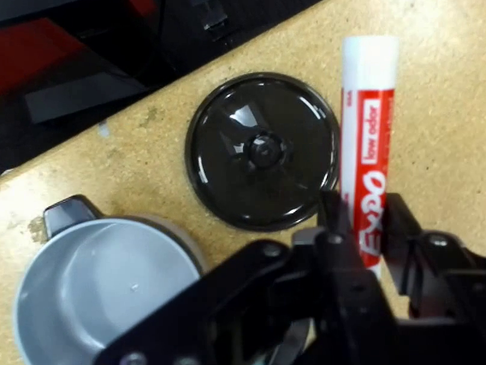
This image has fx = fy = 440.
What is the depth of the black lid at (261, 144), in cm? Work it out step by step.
Physical size ≈ 12.2 cm
Edge pixels: (258, 230), (265, 73)
Size in pixels = √((265 - 258)² + (230 - 73)²) = 157 px
Distance = focal length × physical size / size in pixels = 440 × 12.2 / 157 = 34.2 cm
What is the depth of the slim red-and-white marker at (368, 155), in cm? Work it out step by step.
Physical size ≈ 1.8 cm
Edge pixels: (341, 155), (388, 156)
Size in pixels = √((388 - 341)² + (156 - 155)²) = 47 px
Distance = focal length × physical size / size in pixels = 440 × 1.8 / 47 = 16.9 cm
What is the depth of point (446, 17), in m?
0.354
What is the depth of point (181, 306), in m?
0.098
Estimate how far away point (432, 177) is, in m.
0.358
